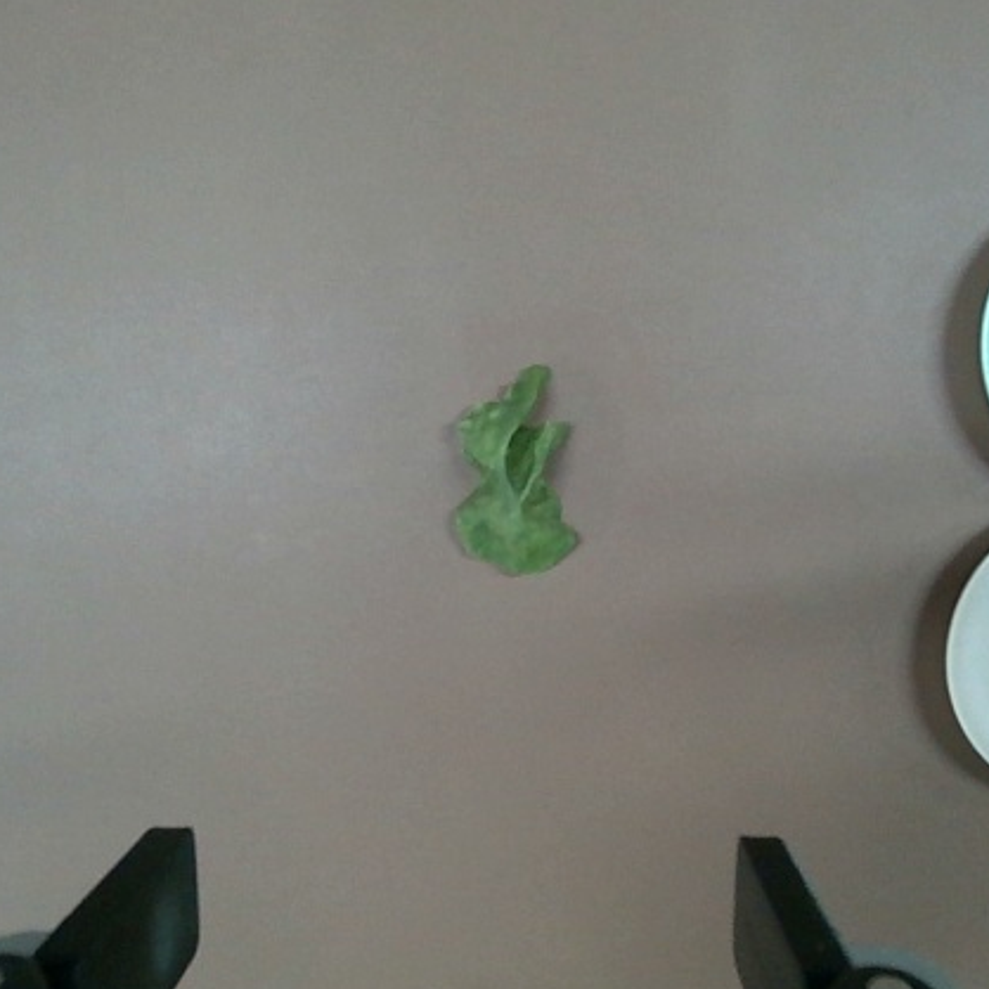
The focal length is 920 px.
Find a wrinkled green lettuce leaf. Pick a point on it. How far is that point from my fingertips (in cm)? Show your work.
Where the fingertips would meet: pixel (468, 882), depth: about 16.4 cm
Wrinkled green lettuce leaf: pixel (509, 526), depth: about 55.1 cm
Ahead = object depth - fingertip depth = 55.1 - 16.4 = 38.7 cm
Right of the fingertips: about 0.1 cm
Down from the fingertips: about -6.8 cm
Distance = sqrt(ahead^2 + right^2 + down^2) = sqrt(38.7^2 + 0.1^2 + (-6.8)^2) = 39.3 cm
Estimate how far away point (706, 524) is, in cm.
58.8
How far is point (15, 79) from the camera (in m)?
0.55
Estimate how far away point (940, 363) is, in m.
0.58
